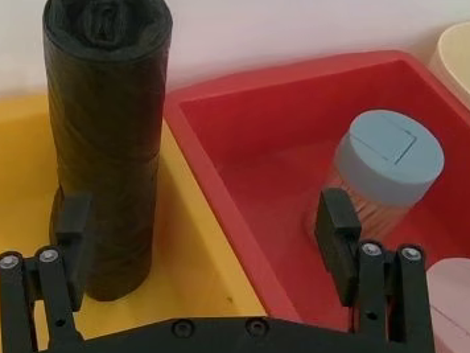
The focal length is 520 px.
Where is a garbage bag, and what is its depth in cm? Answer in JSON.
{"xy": [106, 132], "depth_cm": 18.5}
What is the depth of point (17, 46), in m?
0.241
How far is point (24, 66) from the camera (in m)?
0.252
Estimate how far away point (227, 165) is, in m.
0.354
